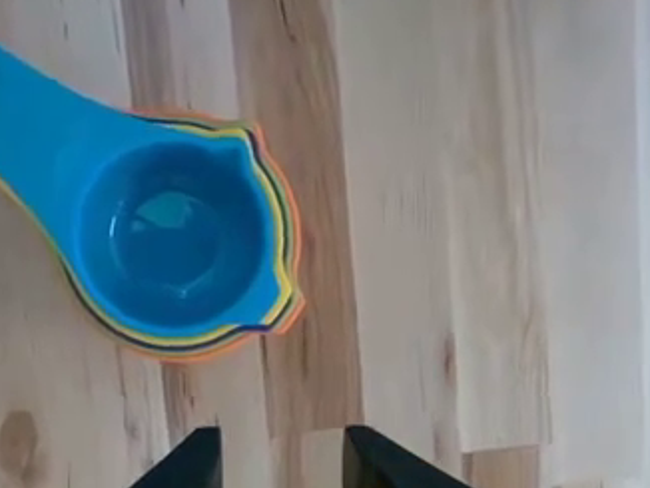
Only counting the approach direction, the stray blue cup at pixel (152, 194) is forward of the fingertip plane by 132 mm.
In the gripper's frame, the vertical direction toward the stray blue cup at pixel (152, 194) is up.
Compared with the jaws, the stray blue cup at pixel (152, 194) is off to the left.
